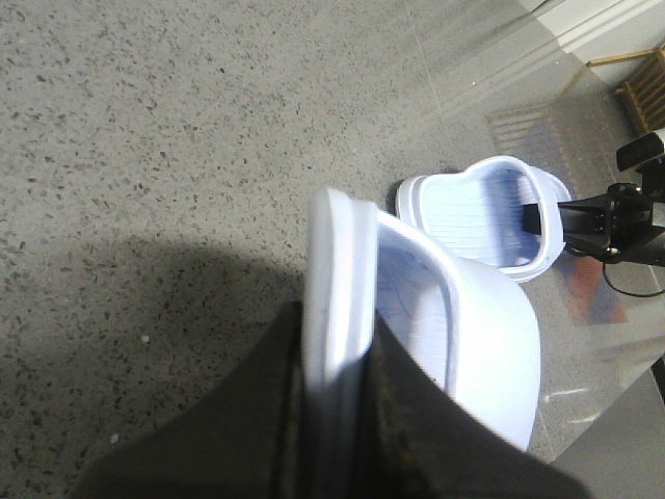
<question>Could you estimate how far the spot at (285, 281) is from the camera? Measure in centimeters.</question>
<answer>Close to 25.6 centimeters.</answer>
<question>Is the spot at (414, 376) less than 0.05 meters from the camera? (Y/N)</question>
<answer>N</answer>
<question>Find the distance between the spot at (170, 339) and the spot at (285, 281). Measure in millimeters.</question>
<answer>Roughly 70 millimeters in a straight line.</answer>
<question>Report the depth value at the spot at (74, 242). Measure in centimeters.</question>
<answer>It's about 18.6 centimeters away.</answer>
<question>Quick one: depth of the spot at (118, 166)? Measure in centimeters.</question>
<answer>21.0 centimeters.</answer>
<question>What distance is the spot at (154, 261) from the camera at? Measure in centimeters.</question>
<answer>Somewhere near 20.6 centimeters.</answer>
